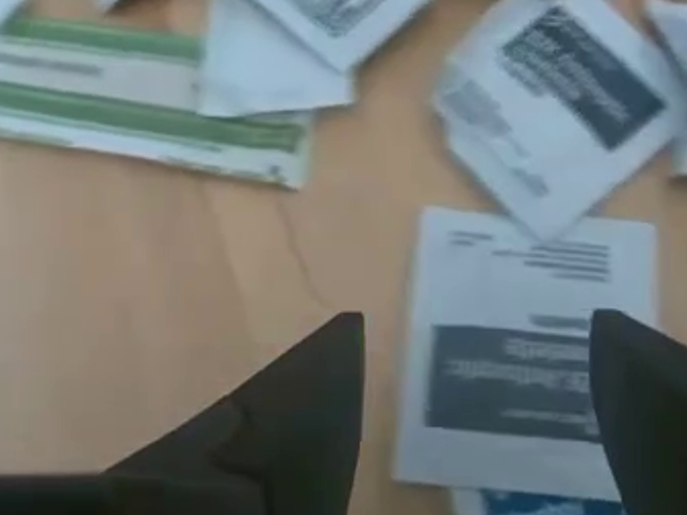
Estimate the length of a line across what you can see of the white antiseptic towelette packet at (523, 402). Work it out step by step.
Actual size ≈ 4.9 cm
Edges: (516, 490), (538, 243)
Size in the image = sqrt((538 - 516)^2 + (490 - 243)^2) = 248 px
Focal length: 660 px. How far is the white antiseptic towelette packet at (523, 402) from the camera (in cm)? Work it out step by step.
Distance = focal length * actual size / size in the image = 660 * 4.9 / 248 = 13.0 cm
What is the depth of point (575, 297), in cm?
13.6
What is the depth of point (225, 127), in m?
0.15
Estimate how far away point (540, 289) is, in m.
0.14
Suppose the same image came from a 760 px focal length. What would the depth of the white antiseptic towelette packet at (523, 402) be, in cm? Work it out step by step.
Distance = focal length * actual size / size in the image = 760 * 4.9 / 248 = 15.0 cm
